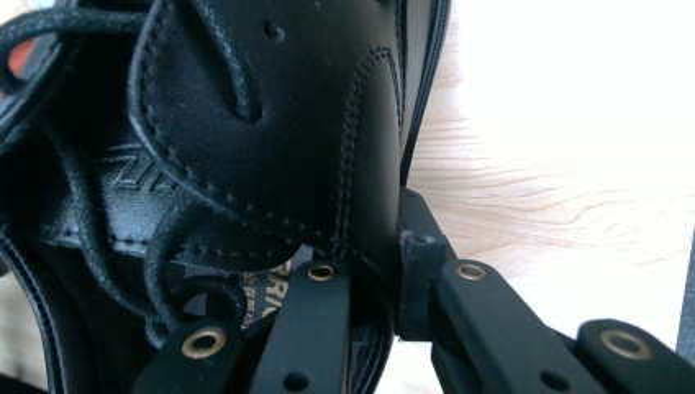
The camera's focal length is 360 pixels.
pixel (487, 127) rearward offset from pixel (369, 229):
13cm
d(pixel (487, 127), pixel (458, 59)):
4cm
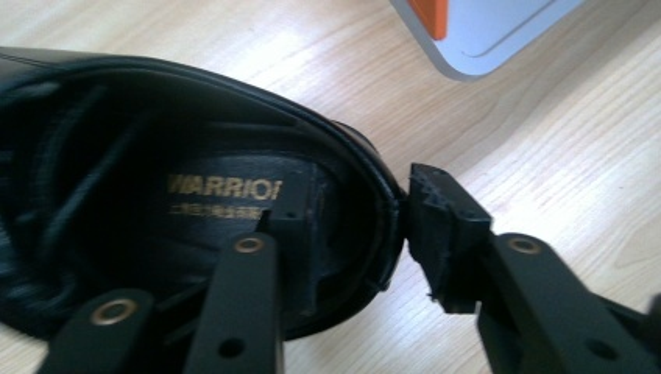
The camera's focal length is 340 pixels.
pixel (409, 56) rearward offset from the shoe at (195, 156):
3cm
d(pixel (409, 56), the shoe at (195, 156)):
12cm
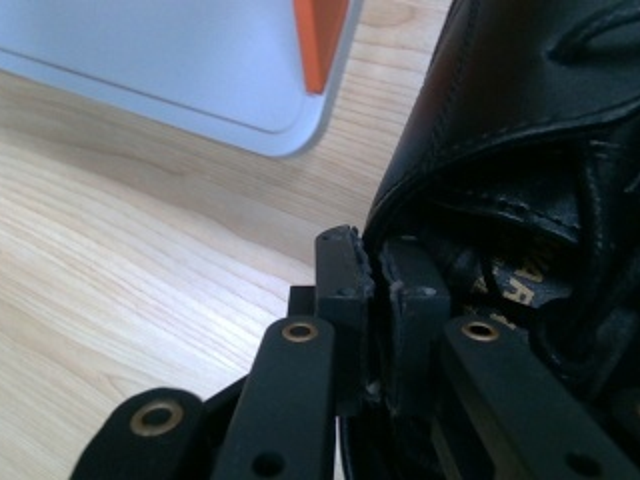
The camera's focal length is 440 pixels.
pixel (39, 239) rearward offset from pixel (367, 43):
8cm
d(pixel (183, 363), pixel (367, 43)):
18cm
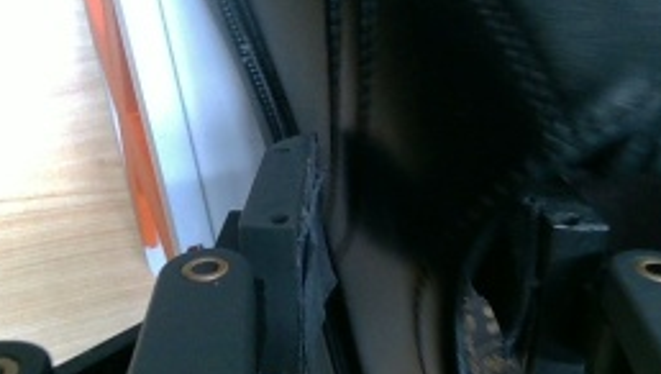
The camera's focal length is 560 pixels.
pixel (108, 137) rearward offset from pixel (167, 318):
23cm
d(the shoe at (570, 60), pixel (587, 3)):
1cm
